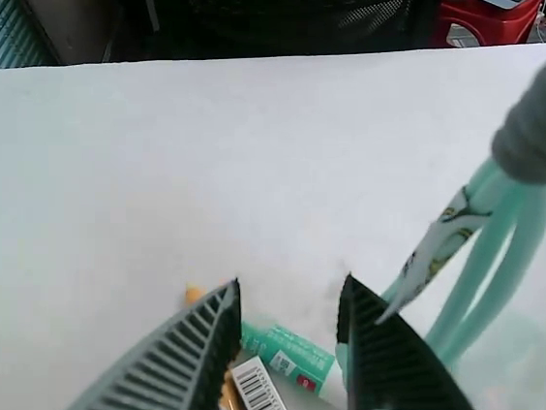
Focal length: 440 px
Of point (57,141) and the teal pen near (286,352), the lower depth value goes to the teal pen near (286,352).
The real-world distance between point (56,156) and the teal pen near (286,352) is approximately 17.7 cm.
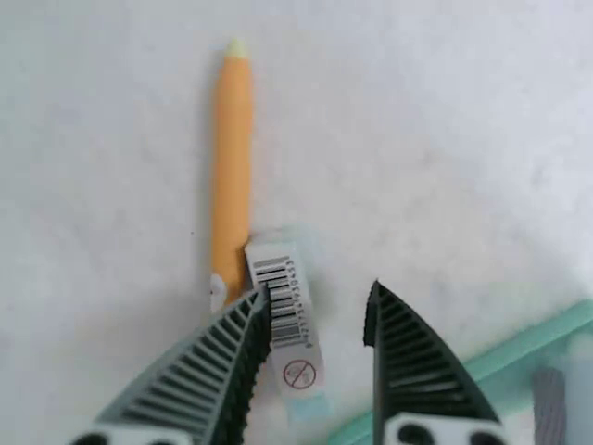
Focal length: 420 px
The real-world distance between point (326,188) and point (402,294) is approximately 4.9 cm.
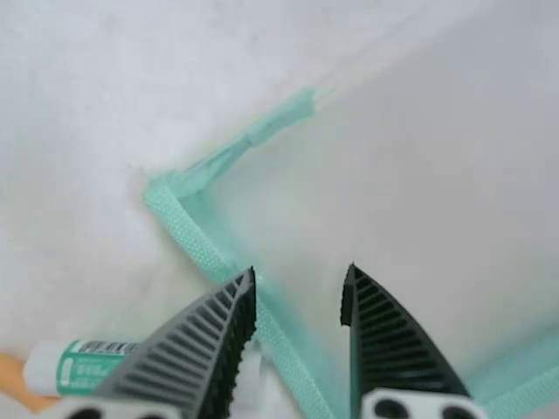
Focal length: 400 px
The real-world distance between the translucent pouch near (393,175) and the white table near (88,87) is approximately 10.7 cm.
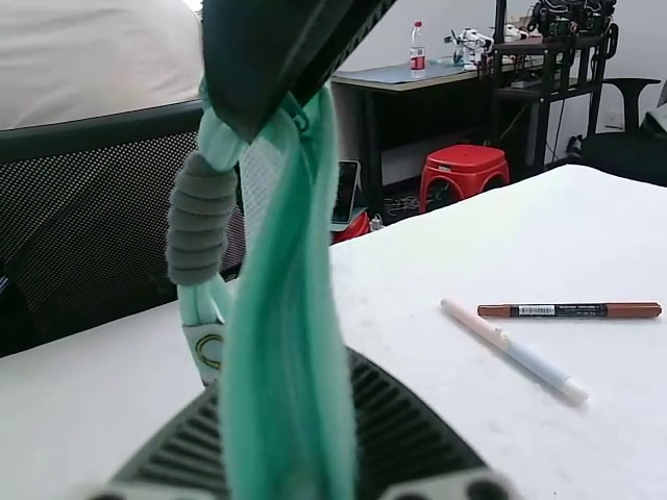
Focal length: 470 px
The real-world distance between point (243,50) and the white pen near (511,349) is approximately 38.4 cm.
